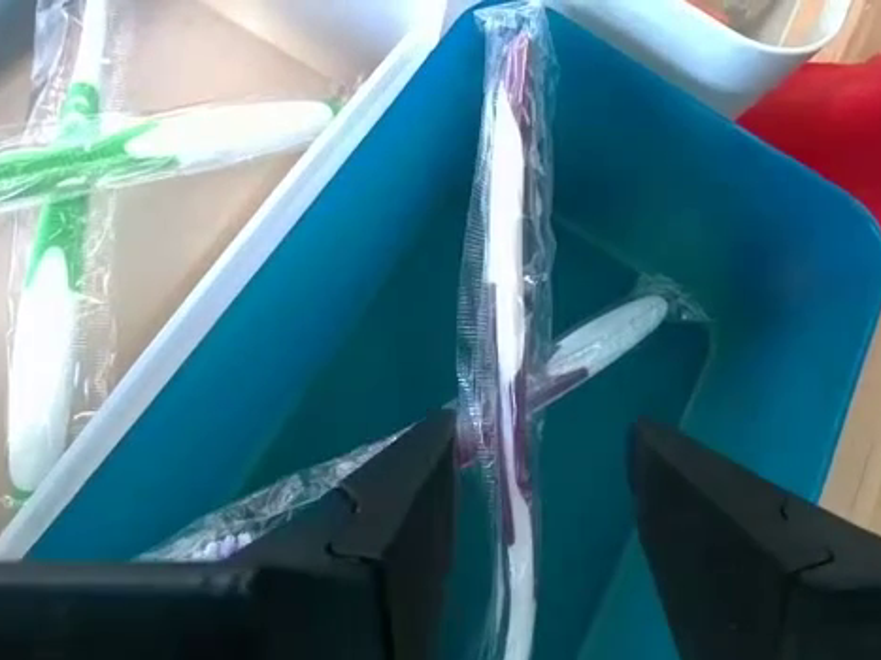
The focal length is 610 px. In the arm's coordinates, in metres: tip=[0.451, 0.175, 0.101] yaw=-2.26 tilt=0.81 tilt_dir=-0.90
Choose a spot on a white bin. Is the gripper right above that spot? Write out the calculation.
White bin: at (270, 246)
Where the gripper would land: (508, 487)
Gap right in the picture ≈ -0.053 m
Gap up in the picture ≈ 0.041 m
Picture right, in the arm's axes = (cos(yaw), sin(yaw)) = (cos(-2.26), sin(-2.26)) = (-0.636, -0.772)
Picture up, in the arm's axes = (-sin(yaw), cos(yaw)) = (0.772, -0.636)
Move = gap right * picture right + gap up * picture up = -0.053 * (-0.636, -0.772) + 0.041 * (0.772, -0.636) = (0.065, 0.015) m
Goal = tip + move = (0.451, 0.175) + (0.065, 0.015) = (0.516, 0.190) m
Distance to move = sqrt(0.065^2 + 0.015^2) = 0.067 m
Lined up (within 0.02 m)? 0.067 >= 0.02, so no
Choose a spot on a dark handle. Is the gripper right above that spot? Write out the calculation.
Dark handle: at (502, 283)
Where the gripper would land: (508, 487)
Gap right in the picture ≈ -0.004 m
Gap up in the picture ≈ 0.042 m
Picture right, in the arm's axes = (cos(yaw), sin(yaw)) = (cos(-2.26), sin(-2.26)) = (-0.636, -0.772)
Picture up, in the arm's axes = (-sin(yaw), cos(yaw)) = (0.772, -0.636)
Move = gap right * picture right + gap up * picture up = -0.004 * (-0.636, -0.772) + 0.042 * (0.772, -0.636) = (0.035, -0.024) m
Goal = tip + move = (0.451, 0.175) + (0.035, -0.024) = (0.486, 0.151) m
Distance to move = sqrt(0.035^2 + (-0.024)^2) = 0.042 m
Lined up (within 0.02 m)? 0.042 >= 0.02, so no
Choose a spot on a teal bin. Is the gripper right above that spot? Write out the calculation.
Teal bin: at (770, 246)
Where the gripper would land: (508, 487)
Gap right in the picture ≈ 0.078 m
Gap up in the picture ≈ 0.071 m
Picture right, in the arm's axes = (cos(yaw), sin(yaw)) = (cos(-2.26), sin(-2.26)) = (-0.636, -0.772)
Picture up, in the arm's axes = (-sin(yaw), cos(yaw)) = (0.772, -0.636)
Move = gap right * picture right + gap up * picture up = 0.078 * (-0.636, -0.772) + 0.071 * (0.772, -0.636) = (0.005, -0.105) m
Goal = tip + move = (0.451, 0.175) + (0.005, -0.105) = (0.456, 0.070) m
Distance to move = sqrt(0.005^2 + (-0.105)^2) = 0.105 m
Lined up (within 0.02 m)? 0.105 >= 0.02, so no
